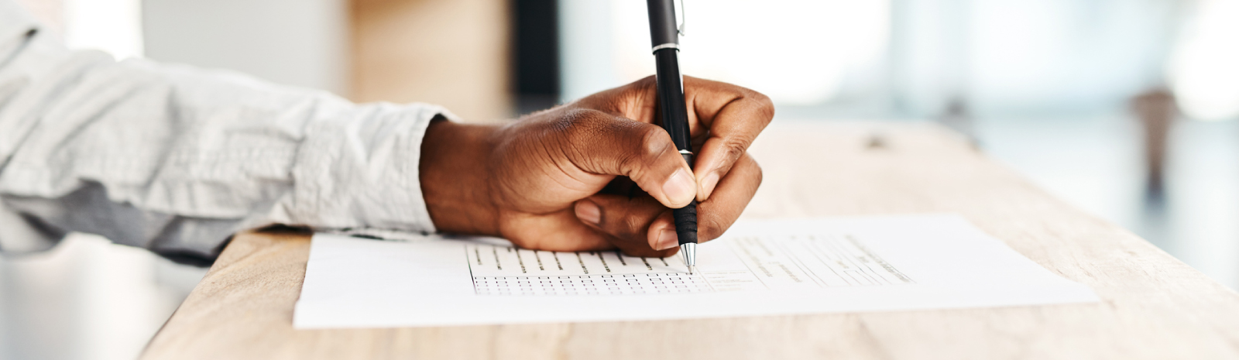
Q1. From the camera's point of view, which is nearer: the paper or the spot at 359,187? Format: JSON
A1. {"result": "paper"}

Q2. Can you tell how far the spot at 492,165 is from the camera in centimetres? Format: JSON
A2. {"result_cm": 38.5}

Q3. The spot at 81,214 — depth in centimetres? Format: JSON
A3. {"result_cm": 41.4}

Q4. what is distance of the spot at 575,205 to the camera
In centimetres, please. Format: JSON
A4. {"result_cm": 37.8}

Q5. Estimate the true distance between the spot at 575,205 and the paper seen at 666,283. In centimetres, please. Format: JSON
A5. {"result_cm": 7.0}

